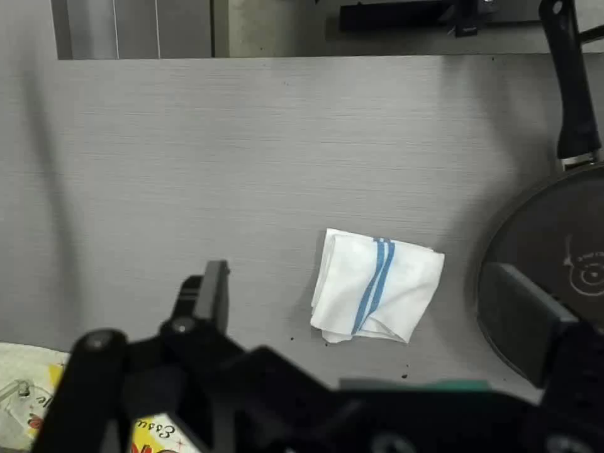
- Please tell me whether the spot at pixel (234, 274) or the spot at pixel (408, 41) is farther from the camera.
- The spot at pixel (408, 41)
- How far does the spot at pixel (310, 212) lie from the point of view of this shot? No need to be exact. Write numbers in words.
- Six hundred seventy-nine millimetres
- What's the distance from my viewpoint to the spot at pixel (538, 196)? No need to be exact. Write numbers in words.
- Five hundred ninety-one millimetres
